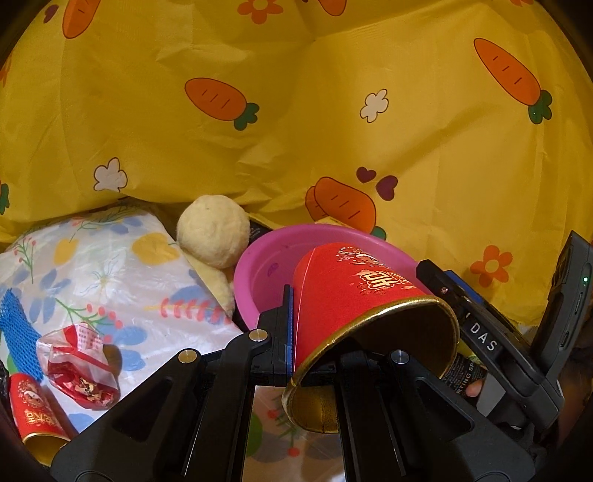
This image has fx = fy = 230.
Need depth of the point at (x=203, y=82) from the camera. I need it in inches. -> Roughly 13.0 inches
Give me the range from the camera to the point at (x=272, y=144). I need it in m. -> Roughly 0.486 metres
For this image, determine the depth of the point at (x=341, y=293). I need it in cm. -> Roughly 8.5 centimetres
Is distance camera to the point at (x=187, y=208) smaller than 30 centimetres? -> No
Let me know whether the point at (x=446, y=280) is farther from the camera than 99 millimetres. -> Yes
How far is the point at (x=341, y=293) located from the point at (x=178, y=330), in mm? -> Roughly 215 millimetres
